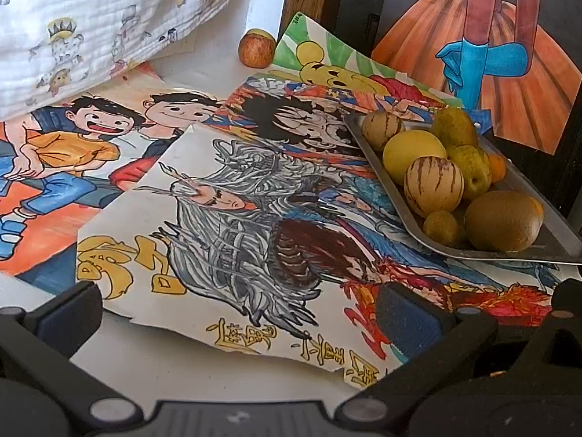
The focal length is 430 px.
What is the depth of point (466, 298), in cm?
24.4
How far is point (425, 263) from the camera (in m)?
0.274
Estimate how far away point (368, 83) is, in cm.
72.5
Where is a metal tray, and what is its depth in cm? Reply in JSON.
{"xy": [559, 245], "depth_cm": 31.2}
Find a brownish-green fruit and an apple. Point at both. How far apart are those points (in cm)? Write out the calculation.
Brownish-green fruit: pixel (501, 221), depth ≈ 27.3 cm
Apple: pixel (256, 49), depth ≈ 68.6 cm
Difference across the image ≈ 29.4 cm
Depth difference = 68.6 − 27.3 = 41.3 cm
Total distance = √(difference across the image² + depth difference²) = √(29.4² + 41.3²) = 50.7 cm
